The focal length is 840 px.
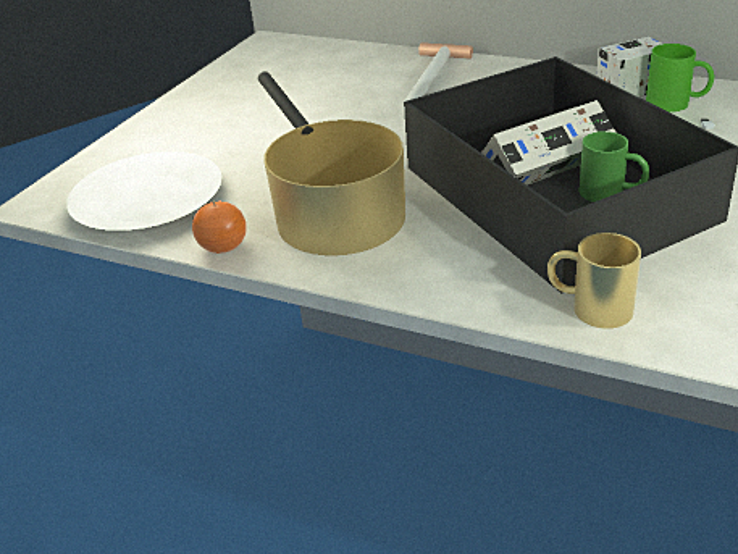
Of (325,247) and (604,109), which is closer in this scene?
(325,247)

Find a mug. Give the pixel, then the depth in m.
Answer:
[606, 165], 1.196 m

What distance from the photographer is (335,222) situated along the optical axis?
3.780 ft

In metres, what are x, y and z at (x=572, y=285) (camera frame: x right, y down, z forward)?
(0.265, 0.010, 1.081)

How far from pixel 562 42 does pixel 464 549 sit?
109.6cm

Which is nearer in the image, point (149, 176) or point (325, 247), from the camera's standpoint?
point (325, 247)

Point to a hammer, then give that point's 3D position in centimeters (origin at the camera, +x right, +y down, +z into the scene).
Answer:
[436,63], at (13.5, -42.6, 164.9)

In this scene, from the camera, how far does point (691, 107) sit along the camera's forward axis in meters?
1.467

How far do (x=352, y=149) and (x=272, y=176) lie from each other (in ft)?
0.609

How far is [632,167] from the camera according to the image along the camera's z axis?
4.303ft

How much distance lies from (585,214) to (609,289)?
0.103m

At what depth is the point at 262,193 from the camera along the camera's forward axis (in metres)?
1.343

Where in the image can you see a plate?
(144, 191)

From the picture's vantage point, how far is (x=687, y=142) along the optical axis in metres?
1.186

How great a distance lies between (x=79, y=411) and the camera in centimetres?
229.3

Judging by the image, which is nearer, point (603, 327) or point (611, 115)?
point (603, 327)

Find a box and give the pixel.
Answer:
[546, 142]

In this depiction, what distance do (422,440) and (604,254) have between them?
116.2cm

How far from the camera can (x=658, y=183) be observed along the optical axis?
41.71 inches

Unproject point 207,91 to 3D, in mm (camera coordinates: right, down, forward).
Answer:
(-324, -373, 1680)

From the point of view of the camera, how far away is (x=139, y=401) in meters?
2.302
